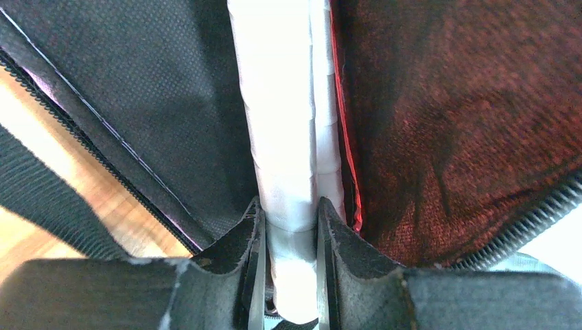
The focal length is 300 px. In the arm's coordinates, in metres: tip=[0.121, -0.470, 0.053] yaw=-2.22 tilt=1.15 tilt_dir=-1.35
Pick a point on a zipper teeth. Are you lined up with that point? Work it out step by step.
Zipper teeth: pixel (561, 202)
Going straight down, the gripper lands at: (251, 195)
Gap right in the image ≈ -0.016 m (measured in the arm's xy plane; from this camera angle, the point appears right of the landing spot)
Gap up in the image ≈ 0.018 m (measured in the arm's xy plane; from this camera angle, the point appears below the landing spot)
Image right, in the arm's axes = (cos(yaw), sin(yaw)) = (cos(-2.22), sin(-2.22)) = (-0.605, -0.797)
Image up, in the arm's axes = (-sin(yaw), cos(yaw)) = (0.797, -0.605)
Move = gap right * image right + gap up * image up = -0.016 * (-0.605, -0.797) + 0.018 * (0.797, -0.605) = (0.024, 0.002) m
Target = tip + move = (0.121, -0.470) + (0.024, 0.002) = (0.145, -0.468) m
Distance to move = sqrt(0.024^2 + 0.002^2) = 0.024 m
Lined up (within 0.02 m)? 0.024 >= 0.02, so no
